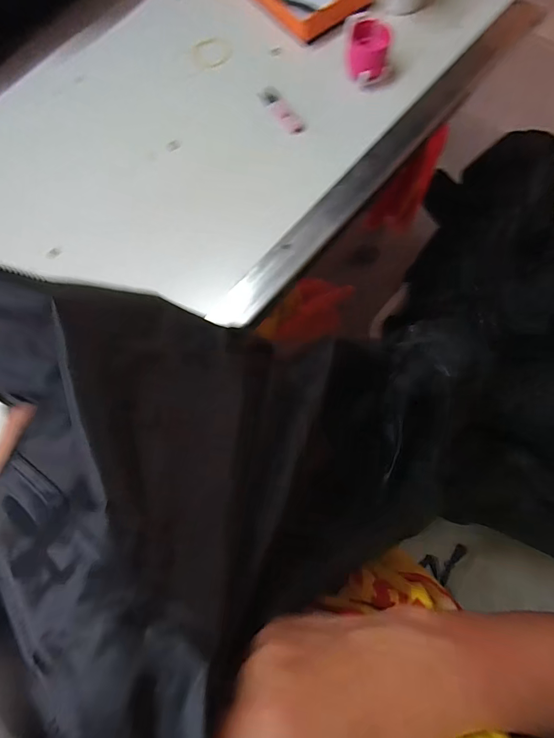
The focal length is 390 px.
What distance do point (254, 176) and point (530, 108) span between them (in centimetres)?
183.0

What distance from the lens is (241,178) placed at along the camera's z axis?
2.125 feet

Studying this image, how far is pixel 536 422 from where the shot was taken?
82.7 centimetres

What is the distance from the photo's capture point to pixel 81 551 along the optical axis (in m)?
0.154

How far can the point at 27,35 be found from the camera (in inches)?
26.10

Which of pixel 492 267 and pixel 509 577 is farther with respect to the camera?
pixel 509 577

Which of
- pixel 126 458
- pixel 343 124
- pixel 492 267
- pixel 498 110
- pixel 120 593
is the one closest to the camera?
pixel 120 593

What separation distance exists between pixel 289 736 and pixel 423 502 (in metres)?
0.361

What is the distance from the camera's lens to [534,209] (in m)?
0.914

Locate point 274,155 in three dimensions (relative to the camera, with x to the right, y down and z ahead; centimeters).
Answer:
(-0.4, -35.4, 64.6)

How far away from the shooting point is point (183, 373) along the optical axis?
0.250 metres

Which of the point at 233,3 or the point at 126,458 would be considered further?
the point at 233,3

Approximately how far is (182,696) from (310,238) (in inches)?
20.15

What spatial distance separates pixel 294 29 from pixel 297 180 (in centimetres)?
24.7

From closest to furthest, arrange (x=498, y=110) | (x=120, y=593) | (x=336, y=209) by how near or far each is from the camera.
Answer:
(x=120, y=593)
(x=336, y=209)
(x=498, y=110)

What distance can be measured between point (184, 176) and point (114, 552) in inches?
24.34

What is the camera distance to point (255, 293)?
1.742 ft

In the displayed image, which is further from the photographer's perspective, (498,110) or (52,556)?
(498,110)

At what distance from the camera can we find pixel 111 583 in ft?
0.487

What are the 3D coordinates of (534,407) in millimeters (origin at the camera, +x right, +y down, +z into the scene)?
(544, 82, 825)

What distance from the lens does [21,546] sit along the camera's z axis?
16.9cm

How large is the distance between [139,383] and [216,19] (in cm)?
75.3

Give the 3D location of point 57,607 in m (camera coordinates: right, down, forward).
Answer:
(-0.082, 0.090, 0.146)
